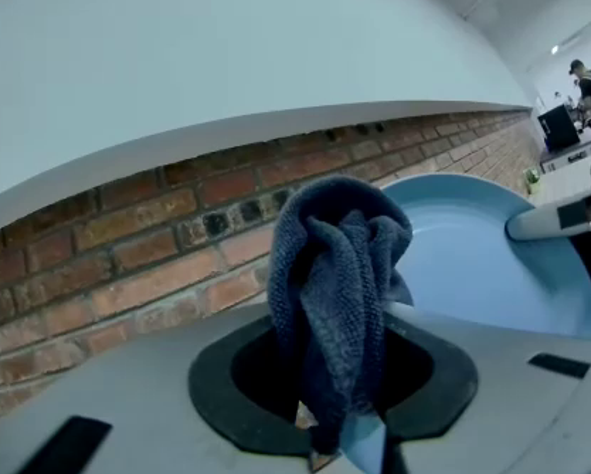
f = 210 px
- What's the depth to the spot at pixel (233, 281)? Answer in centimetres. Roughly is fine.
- 38 centimetres
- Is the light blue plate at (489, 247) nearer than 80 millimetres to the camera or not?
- no
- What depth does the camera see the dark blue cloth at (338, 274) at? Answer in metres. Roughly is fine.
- 0.08 metres
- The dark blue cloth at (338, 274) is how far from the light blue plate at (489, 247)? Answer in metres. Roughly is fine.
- 0.19 metres
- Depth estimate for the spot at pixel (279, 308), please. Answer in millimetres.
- 85 millimetres
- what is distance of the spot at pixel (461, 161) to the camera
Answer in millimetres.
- 678 millimetres
